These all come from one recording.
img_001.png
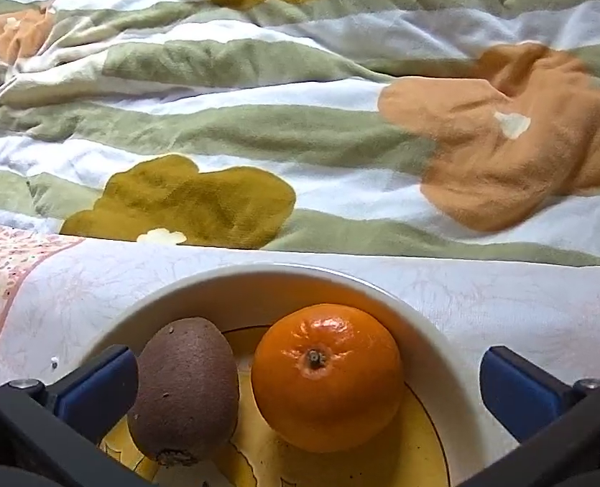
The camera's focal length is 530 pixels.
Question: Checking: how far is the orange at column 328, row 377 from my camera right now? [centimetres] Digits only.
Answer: 18.9

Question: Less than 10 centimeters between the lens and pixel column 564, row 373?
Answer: Nope

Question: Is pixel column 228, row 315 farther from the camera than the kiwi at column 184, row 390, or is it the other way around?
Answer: pixel column 228, row 315

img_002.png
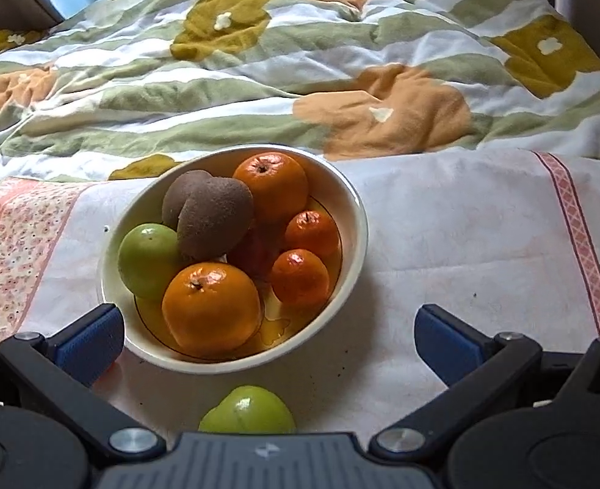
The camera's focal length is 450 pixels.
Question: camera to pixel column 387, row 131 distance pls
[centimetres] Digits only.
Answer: 66.4

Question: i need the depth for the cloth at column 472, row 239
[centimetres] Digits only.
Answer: 32.4

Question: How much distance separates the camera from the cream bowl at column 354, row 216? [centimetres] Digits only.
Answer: 32.0

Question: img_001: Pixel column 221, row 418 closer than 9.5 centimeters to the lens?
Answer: Nope

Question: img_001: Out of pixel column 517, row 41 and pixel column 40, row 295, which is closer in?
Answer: pixel column 40, row 295

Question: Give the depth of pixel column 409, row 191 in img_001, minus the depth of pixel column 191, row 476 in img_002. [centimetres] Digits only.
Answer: 45.5

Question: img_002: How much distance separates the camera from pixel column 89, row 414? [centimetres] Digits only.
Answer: 6.3

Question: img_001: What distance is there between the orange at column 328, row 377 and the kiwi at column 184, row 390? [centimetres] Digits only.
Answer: 6.1

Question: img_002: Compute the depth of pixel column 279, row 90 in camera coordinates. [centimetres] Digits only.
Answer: 79.5

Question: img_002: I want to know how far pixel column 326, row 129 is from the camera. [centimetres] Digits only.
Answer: 68.4

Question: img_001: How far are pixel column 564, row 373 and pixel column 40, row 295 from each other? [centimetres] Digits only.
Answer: 29.7

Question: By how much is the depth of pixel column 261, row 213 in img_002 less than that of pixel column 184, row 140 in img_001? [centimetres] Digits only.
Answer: 30.6

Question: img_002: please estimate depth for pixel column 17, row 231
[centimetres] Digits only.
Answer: 41.9

